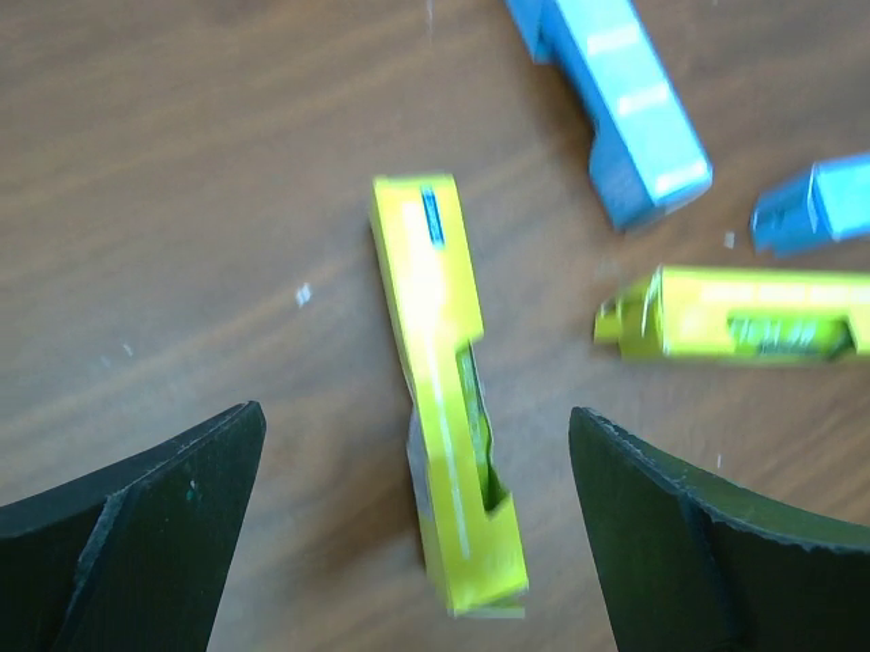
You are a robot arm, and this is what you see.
Lateral shift needed to align the end effector with the yellow carton @ (763,315)? Roughly is fine.
15 centimeters to the right
Lateral shift needed to align the end effector with the light blue carton @ (650,166)? Roughly is fine.
10 centimeters to the right
camera to the light blue carton @ (650,166) distance pls
Roughly is fine.
22 centimeters
What distance along the pointing axis separates the jaws from the yellow carton @ (763,315)? Roughly is fine.
8 centimeters
